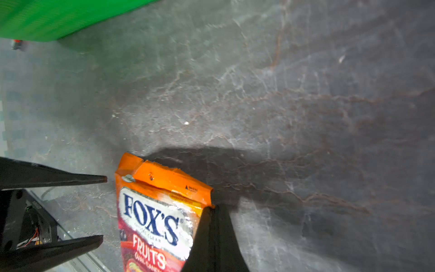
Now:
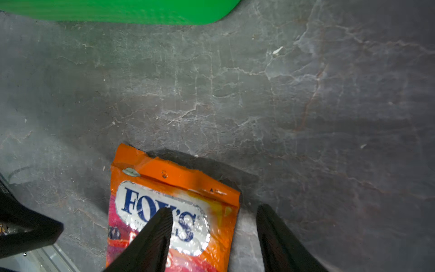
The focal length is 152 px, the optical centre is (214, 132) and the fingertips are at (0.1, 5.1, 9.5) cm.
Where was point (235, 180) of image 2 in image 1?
[225, 135]
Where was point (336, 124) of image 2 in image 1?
[310, 46]
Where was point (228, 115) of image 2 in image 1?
[208, 73]
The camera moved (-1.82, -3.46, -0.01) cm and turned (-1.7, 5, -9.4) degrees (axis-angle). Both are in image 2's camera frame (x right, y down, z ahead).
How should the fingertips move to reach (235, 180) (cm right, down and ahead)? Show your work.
Same point in image 1: (225, 135)
Lens distortion: small
Corrected for the turn = (225, 135) rotated by (1.7, -5, 9.4) degrees = (212, 131)
Shift in y = 131 - 180 = -49 px
Pixels from centre = 131 - 132 = -1 px
Depth = (focal length * move down - pixels from centre * move ahead) / shift = (152 * (-3.46) - (-1) * (-0.01)) / (-49) = (-525.92 - 0.01) / (-49) = -525.93 / (-49) = 10.7 cm
Right of the camera ~ 1.5 cm
Down from the camera ~ 3.2 cm
From the fingertips = (right, down, depth) - fingertips = (1.5, 3.2, 10.7) - (0.1, 5.1, 9.5) = (1.4, -1.9, 1.2) cm
Between the fingers? no
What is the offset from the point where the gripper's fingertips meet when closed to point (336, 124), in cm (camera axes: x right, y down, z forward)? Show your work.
Same point in image 1: (310, 46)
Lens distortion: small, but non-square pixels can throw off triangulation
Depth ~ 8.9 cm
Right of the camera = (x - centre x) * depth / focal length = (336 - 214) * 8.9 / 152 = 7.1 cm
Down from the camera = (y - centre y) * depth / focal length = (124 - 132) * 8.9 / 152 = -0.5 cm
From the fingertips = (right, down, depth) - fingertips = (7.1, -0.5, 8.9) - (0.1, 5.1, 9.5) = (7.0, -5.6, -0.6) cm
Between the fingers? no
